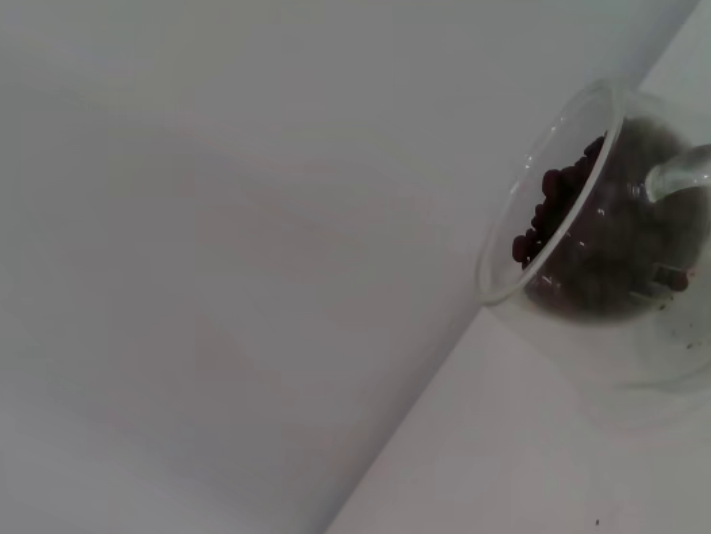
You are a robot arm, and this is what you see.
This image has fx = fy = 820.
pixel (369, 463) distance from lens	630 mm
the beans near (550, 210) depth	314 mm
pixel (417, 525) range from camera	490 mm
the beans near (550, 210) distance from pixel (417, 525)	252 mm
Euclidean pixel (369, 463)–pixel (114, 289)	230 mm
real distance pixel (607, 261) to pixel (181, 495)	478 mm
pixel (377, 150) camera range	536 mm
